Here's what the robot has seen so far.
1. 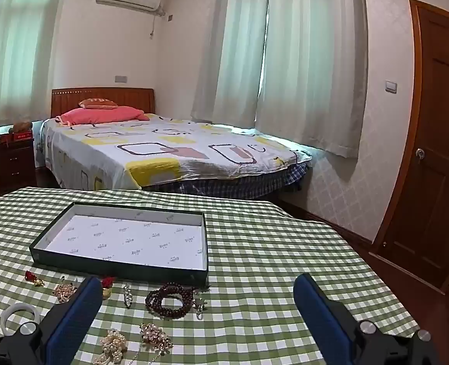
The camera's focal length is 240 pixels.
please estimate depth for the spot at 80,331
The image puts the spot at 80,331 at a depth of 67mm.
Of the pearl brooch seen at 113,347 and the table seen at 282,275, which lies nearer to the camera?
Between the pearl brooch seen at 113,347 and the table seen at 282,275, the one closer to the camera is the pearl brooch.
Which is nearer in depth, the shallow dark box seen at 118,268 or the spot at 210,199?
Weighing the shallow dark box seen at 118,268 against the spot at 210,199 for camera distance, the nearer is the shallow dark box seen at 118,268.
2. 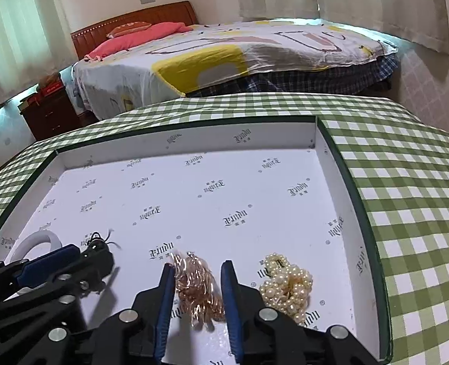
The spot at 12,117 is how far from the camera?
The image puts the spot at 12,117 at a depth of 1568mm.
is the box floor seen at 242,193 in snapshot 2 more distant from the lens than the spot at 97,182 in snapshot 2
no
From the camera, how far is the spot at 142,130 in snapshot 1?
Relative to the camera, the spot at 142,130 in snapshot 1 sits at a depth of 1578mm.
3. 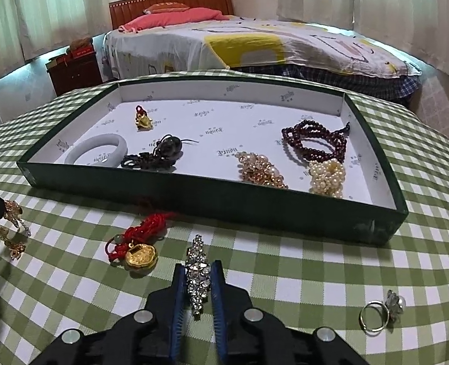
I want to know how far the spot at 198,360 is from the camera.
Looking through the camera, the spot at 198,360 is about 89mm away.
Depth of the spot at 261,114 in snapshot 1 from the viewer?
The camera is separated from the spot at 261,114 in snapshot 1 by 1956mm.
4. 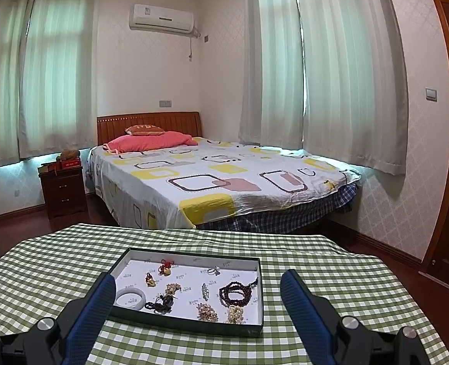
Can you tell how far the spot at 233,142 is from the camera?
The depth of the spot at 233,142 is 2685mm.
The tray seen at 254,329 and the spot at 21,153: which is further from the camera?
Comparing the spot at 21,153 and the tray seen at 254,329, the more distant object is the spot at 21,153.
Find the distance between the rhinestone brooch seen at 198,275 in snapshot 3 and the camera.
From where the picture was taken, the rhinestone brooch seen at 198,275 in snapshot 3 is about 119mm away.
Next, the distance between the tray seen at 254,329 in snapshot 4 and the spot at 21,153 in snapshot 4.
Measured point to point, the tray seen at 254,329 in snapshot 4 and the spot at 21,153 in snapshot 4 are 2584mm apart.
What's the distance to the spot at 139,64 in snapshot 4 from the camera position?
The distance between the lens and the spot at 139,64 in snapshot 4 is 2533mm.
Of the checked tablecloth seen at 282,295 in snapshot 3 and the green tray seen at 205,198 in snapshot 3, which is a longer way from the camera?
Comparing the green tray seen at 205,198 in snapshot 3 and the checked tablecloth seen at 282,295 in snapshot 3, the more distant object is the green tray.
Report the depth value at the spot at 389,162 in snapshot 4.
Measured from the camera, the spot at 389,162 in snapshot 4 is 1336mm away.
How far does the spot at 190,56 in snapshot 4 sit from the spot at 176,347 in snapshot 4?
Between the spot at 176,347 in snapshot 4 and the spot at 190,56 in snapshot 4, the distance is 3319mm.
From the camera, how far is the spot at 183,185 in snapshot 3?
The scene depth at the spot at 183,185 in snapshot 3 is 140mm.
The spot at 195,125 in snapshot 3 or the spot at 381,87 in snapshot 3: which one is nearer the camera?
In the depth comparison of the spot at 195,125 in snapshot 3 and the spot at 381,87 in snapshot 3, the closer one is the spot at 195,125 in snapshot 3.
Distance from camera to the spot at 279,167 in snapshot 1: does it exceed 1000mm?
yes
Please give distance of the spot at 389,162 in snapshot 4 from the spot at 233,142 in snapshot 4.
From the spot at 389,162 in snapshot 4 to the spot at 233,142 in snapshot 4 it is 1723mm.
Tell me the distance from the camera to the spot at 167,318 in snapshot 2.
The depth of the spot at 167,318 in snapshot 2 is 75mm.
